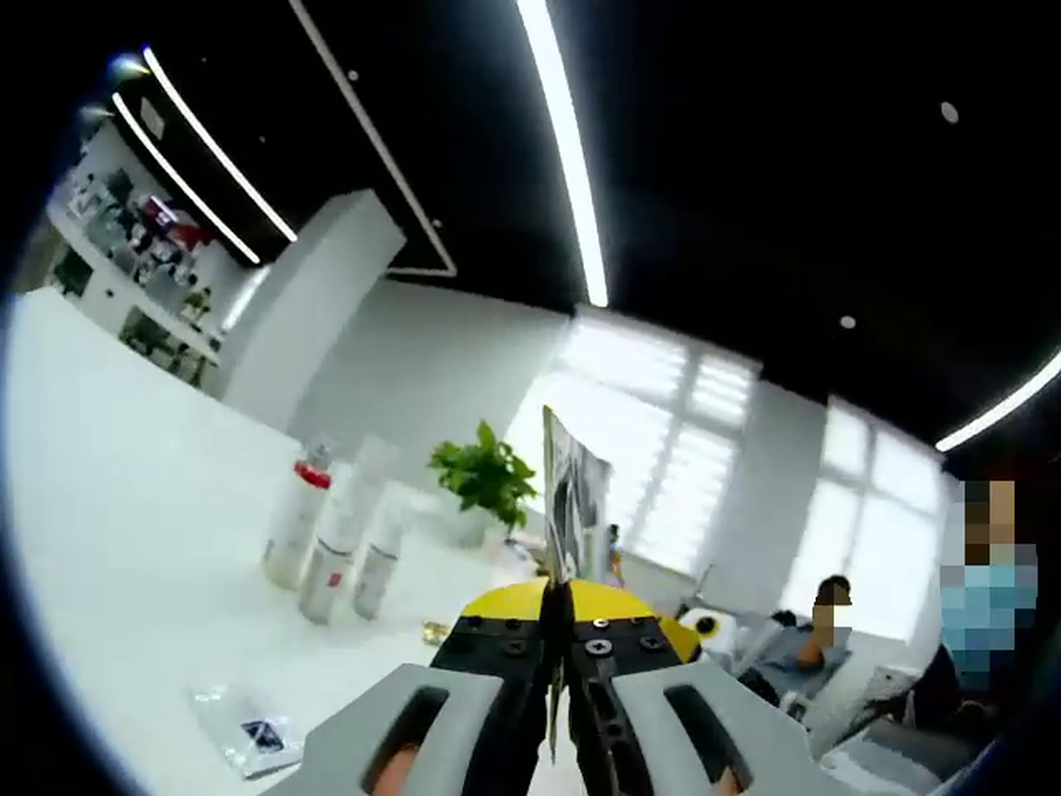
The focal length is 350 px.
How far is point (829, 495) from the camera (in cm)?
205.5
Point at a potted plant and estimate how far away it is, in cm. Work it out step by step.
Location: (486, 481)
Endpoints: (472, 445), (508, 531)
Size in pixels = √((508 − 472)² + (531 − 445)²) = 93 px
Physical size ≈ 29.9 cm
Depth = focal length × physical size ÷ size in pixels = 350 × 29.9 ÷ 93 = 112.5 cm
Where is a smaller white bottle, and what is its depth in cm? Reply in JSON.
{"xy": [382, 564], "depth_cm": 31.5}
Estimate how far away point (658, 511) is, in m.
2.360
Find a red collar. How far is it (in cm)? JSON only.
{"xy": [312, 476], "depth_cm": 27.3}
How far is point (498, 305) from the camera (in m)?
3.230
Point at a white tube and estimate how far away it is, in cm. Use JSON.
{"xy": [337, 556], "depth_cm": 25.0}
